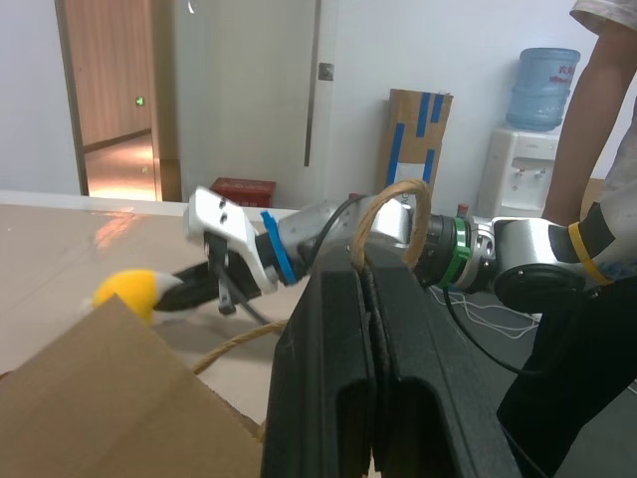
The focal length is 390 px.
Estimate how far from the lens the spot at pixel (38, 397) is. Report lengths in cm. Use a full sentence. From where the picture was taken, the spot at pixel (38, 397) is about 14.6 centimetres away.
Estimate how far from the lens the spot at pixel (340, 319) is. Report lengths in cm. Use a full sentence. From where the picture was taken, the spot at pixel (340, 319) is about 6.4 centimetres away.
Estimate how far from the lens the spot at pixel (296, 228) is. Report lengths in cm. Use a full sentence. From where the picture was taken, the spot at pixel (296, 228) is about 34.6 centimetres away.
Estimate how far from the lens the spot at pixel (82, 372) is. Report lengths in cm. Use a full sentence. From where the picture was taken, the spot at pixel (82, 372) is about 15.0 centimetres away.
